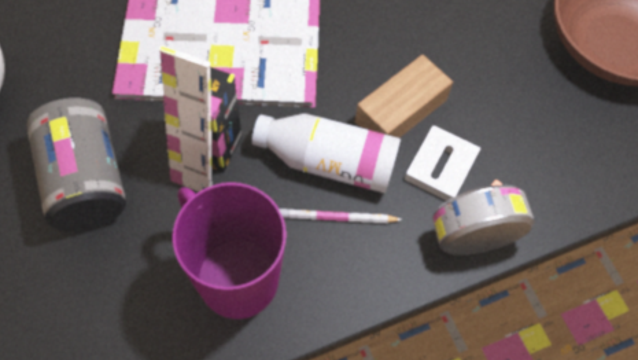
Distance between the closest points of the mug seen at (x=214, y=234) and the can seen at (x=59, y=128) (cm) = 5.8
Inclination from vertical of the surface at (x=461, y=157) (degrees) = 89
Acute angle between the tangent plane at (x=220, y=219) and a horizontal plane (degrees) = 86
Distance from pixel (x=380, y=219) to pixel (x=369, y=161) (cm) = 6.0
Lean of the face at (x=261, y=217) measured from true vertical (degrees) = 3
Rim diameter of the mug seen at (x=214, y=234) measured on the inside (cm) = 8.6
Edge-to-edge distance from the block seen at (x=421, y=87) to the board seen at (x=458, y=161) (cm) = 1.6
